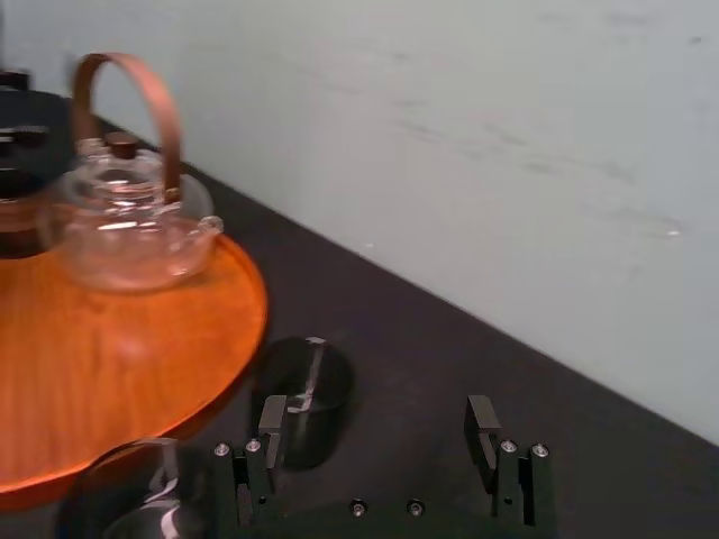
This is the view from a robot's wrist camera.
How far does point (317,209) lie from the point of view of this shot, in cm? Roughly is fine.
Somewhere near 56cm.

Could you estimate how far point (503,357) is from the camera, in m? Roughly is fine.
It's roughly 0.42m from the lens.

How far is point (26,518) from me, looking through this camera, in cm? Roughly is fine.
Around 23cm.

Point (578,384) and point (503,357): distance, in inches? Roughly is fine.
Straight line: 3in.

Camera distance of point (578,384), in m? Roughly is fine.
Estimated at 0.40m.

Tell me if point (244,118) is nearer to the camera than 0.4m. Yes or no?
no

